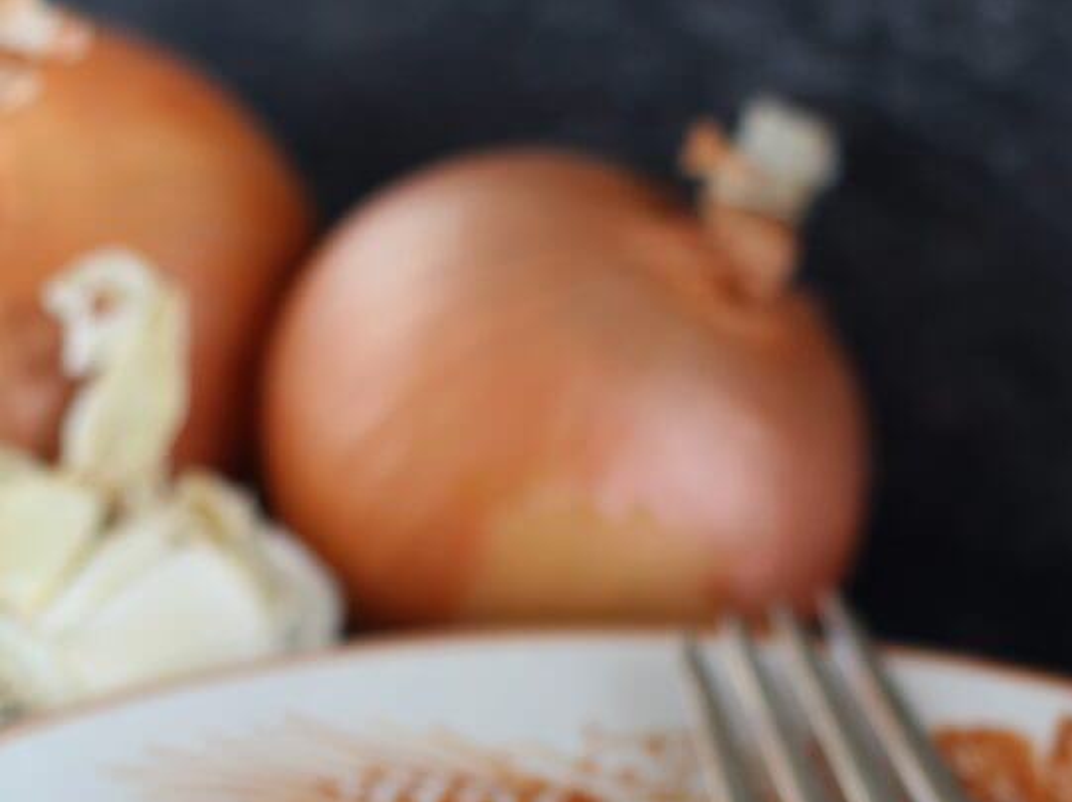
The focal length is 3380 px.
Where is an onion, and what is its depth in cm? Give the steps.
Location: (571, 391)
Edge pixels: (262, 430), (843, 357)
Apparent size = sqrt((843 - 262)^2 + (430 - 357)^2) = 586 px
True size: about 8.7 cm
Distance = focal length * true size / apparent size = 3380 * 8.7 / 586 = 50.2 cm
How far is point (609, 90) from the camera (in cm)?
57.6
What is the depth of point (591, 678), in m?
0.477
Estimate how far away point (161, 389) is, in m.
0.516
